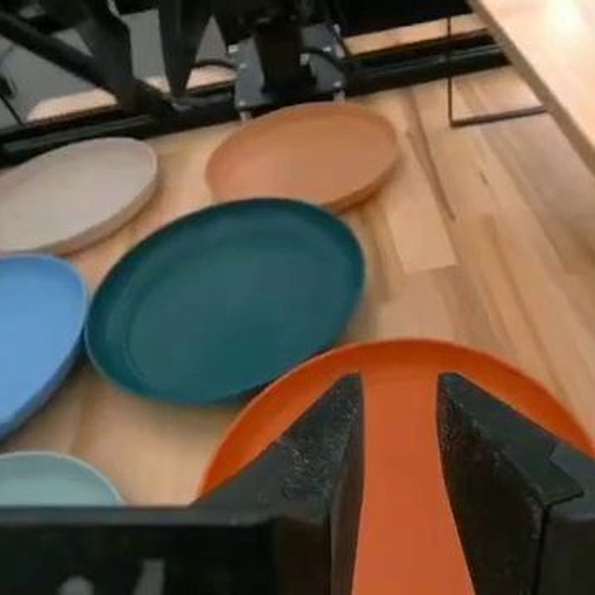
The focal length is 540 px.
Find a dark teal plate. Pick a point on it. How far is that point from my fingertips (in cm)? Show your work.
Where the fingertips would meet: at (409, 391), depth ≈ 10.9 cm
Dark teal plate: at (228, 298), depth ≈ 40.2 cm
Forward = object depth − fingertip depth = 40.2 − 10.9 = 29.3 cm
Right of the fingertips ≈ -10.7 cm
Down from the fingertips ≈ -2.0 cm
Distance = √(forward² + right² + down²) = √(29.3² + (-10.7)² + (-2.0)²) = 31.3 cm
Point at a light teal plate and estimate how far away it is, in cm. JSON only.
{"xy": [19, 478], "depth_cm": 31.8}
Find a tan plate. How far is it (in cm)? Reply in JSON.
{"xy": [58, 204], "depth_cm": 54.2}
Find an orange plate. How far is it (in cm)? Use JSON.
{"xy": [412, 561], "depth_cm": 25.9}
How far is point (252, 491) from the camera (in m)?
0.06
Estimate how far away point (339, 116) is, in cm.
57.5
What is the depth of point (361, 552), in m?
0.27
